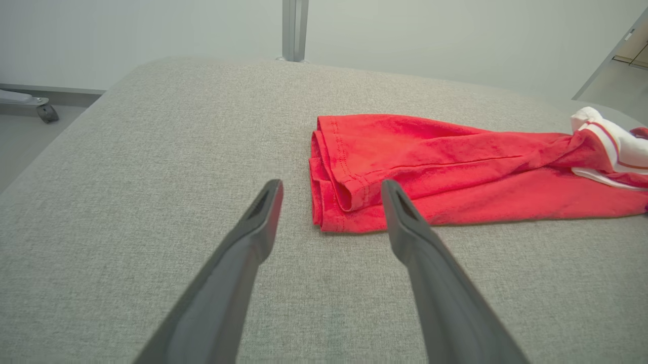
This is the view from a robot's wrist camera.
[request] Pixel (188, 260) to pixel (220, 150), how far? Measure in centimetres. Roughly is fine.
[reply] 11 centimetres
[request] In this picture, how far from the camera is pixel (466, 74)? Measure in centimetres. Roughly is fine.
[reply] 73 centimetres
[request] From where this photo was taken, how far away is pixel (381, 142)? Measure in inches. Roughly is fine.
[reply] 10 inches
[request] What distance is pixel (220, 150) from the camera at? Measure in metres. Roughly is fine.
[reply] 0.24 metres
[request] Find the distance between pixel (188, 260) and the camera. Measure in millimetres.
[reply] 175 millimetres
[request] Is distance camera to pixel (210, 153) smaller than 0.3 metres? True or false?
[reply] true
